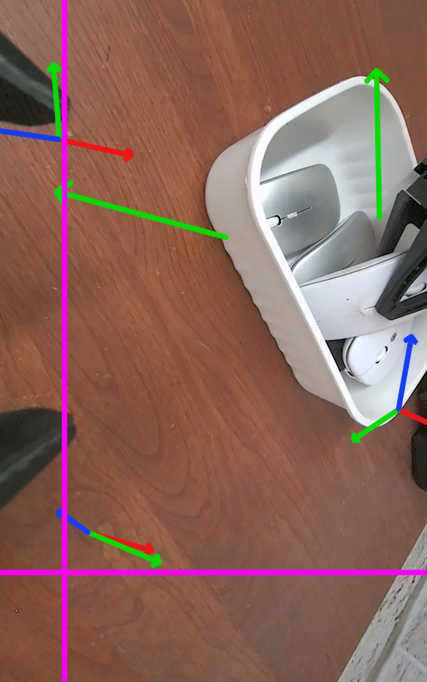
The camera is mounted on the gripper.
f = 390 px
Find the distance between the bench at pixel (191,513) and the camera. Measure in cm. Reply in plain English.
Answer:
Roughly 30.0 centimeters from the viewpoint.
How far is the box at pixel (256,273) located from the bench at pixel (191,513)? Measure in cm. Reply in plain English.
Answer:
It comes to 17.1 centimeters.
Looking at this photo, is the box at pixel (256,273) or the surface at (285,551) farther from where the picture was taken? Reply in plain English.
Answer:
The surface at (285,551) is the farther one.
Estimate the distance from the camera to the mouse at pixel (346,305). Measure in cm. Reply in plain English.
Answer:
That's 27.7 centimeters.
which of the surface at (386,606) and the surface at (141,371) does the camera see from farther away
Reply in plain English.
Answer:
It would be the surface at (386,606).
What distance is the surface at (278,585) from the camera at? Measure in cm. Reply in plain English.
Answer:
It's 36.8 centimeters away.
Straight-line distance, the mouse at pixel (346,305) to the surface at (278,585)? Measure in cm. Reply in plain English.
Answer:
My estimate is 24.8 centimeters.
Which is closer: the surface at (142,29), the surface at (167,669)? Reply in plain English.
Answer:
The surface at (142,29), it seems.
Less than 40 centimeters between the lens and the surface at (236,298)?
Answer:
yes
